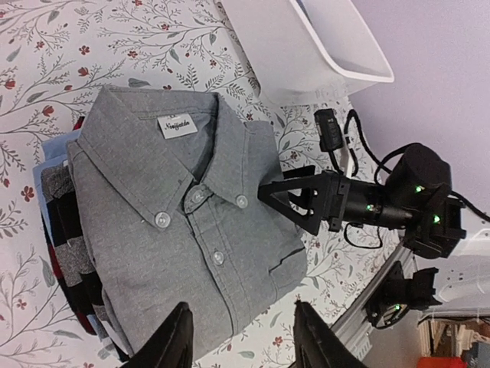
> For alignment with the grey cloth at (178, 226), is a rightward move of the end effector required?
No
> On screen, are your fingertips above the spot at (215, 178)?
No.
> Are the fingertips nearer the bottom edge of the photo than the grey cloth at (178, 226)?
Yes.
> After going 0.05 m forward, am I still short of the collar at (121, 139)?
Yes
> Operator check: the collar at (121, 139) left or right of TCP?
Left!
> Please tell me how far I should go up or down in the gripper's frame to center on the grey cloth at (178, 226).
Down 34 mm.
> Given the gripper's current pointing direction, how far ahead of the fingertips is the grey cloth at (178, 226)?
Approx. 105 mm.
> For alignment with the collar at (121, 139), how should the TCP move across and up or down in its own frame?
Left 89 mm / up 39 mm.
